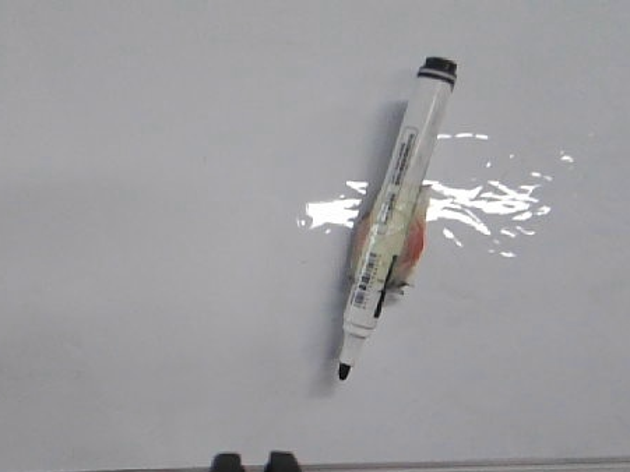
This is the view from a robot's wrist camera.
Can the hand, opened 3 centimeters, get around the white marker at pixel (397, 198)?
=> yes
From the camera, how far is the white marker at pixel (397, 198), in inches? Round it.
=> 11
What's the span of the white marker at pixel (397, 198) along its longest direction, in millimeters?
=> 135
